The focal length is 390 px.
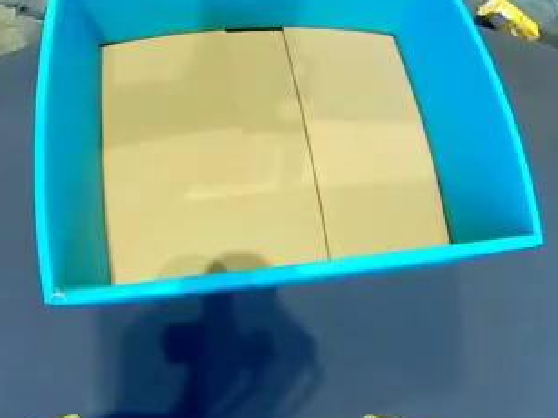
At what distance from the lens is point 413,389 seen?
0.360m

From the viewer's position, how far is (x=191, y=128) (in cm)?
38.0

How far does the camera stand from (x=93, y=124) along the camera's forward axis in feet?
1.106

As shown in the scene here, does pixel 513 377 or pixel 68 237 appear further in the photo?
pixel 513 377

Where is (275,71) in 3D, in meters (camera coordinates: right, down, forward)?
(0.000, -0.153, 0.408)

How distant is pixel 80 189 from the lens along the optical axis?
0.283 metres

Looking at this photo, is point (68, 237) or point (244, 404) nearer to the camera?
point (68, 237)

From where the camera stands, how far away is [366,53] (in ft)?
1.420

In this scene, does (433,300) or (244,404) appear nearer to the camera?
(244,404)

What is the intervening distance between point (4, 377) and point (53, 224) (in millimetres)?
227

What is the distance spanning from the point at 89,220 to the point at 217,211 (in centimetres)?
12.1

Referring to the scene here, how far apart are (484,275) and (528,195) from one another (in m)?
0.159

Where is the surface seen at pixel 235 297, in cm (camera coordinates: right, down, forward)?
(-4.1, 8.3, 35.3)

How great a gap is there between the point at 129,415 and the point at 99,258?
0.158 meters

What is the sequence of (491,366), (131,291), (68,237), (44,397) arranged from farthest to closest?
(491,366)
(44,397)
(68,237)
(131,291)

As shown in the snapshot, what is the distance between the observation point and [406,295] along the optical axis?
0.380m

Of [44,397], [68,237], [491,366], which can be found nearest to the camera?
[68,237]

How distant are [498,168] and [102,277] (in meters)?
0.368

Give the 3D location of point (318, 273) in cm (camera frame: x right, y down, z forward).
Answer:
(2.4, 3.8, 22.7)

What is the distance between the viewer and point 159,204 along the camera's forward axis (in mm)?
358

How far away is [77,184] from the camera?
0.276 metres

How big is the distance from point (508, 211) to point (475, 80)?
0.123m

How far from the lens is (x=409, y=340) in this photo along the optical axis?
1.215 feet
